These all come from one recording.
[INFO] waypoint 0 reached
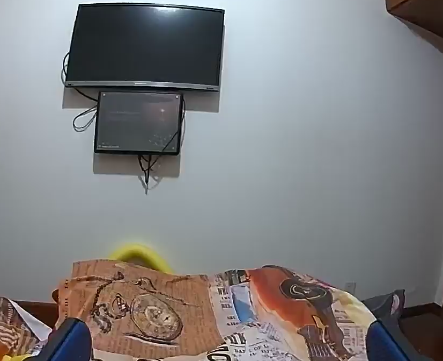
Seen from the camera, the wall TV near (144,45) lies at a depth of 1.45 metres.
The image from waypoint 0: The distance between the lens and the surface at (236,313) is 0.83 metres.
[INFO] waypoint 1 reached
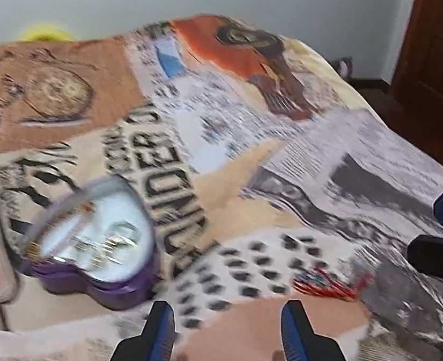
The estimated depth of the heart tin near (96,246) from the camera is 0.22 metres.
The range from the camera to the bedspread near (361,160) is 0.34 metres.
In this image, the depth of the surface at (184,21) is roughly 0.76 metres.
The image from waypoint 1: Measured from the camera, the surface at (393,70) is 1.97 metres away.
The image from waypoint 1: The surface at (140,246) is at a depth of 0.22 metres.
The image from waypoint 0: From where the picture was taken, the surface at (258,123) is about 1.64 metres away.
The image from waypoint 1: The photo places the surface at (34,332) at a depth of 0.18 metres.
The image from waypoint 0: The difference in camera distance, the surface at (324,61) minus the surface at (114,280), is 0.98 metres.
